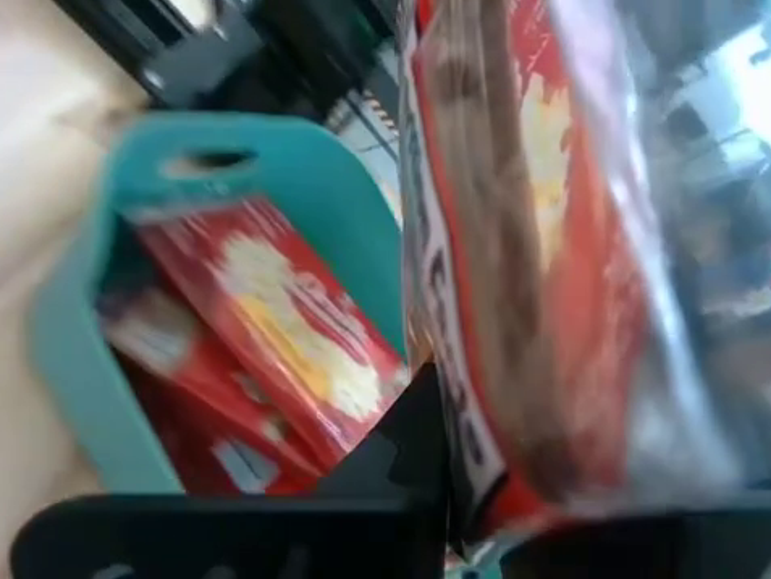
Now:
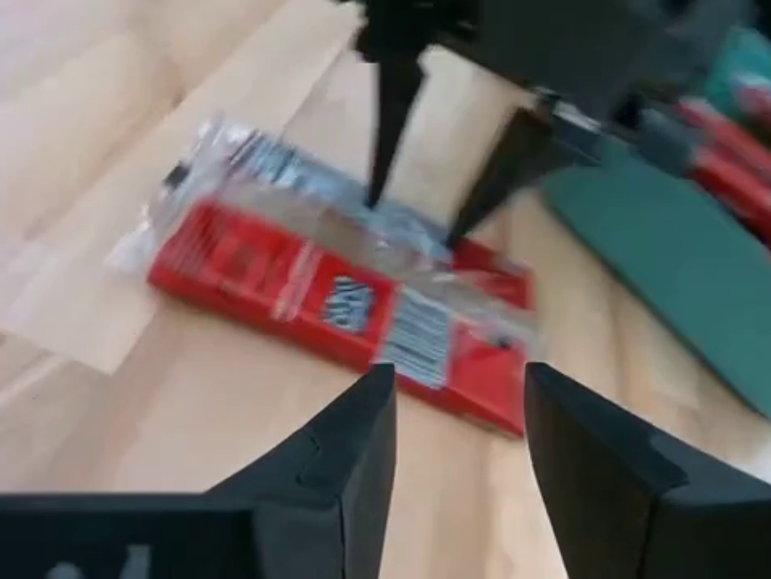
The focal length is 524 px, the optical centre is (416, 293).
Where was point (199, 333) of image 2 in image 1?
out of view
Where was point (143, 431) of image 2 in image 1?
out of view
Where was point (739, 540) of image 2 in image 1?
on the gripper
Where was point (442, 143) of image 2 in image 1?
out of view
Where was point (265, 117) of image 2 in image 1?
out of view
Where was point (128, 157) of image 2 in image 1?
out of view
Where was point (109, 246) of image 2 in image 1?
out of view
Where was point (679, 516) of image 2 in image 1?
on the gripper
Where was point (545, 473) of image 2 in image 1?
on the gripper
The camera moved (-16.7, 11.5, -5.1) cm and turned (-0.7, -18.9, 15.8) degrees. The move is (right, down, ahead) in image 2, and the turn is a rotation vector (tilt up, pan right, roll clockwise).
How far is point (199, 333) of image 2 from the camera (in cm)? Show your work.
In image 1: out of view, so can't triangulate
Depth by eye ≈ 18.3 cm
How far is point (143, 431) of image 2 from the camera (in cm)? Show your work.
In image 1: out of view, so can't triangulate
Depth by eye ≈ 15.7 cm
